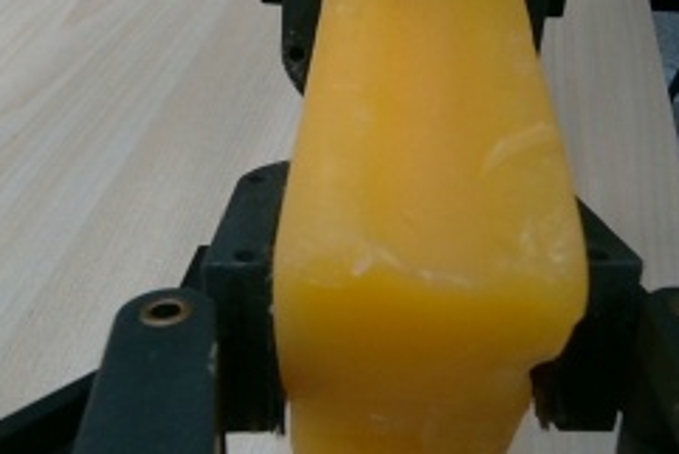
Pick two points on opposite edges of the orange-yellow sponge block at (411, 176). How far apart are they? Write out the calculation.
Physical size ≈ 3.0 cm
Opposite edges: (291, 176), (567, 176)
Size in pixels = 567 - 291 = 276 px
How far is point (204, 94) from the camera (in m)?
0.243
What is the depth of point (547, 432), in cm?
15.4
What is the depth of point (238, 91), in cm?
24.4
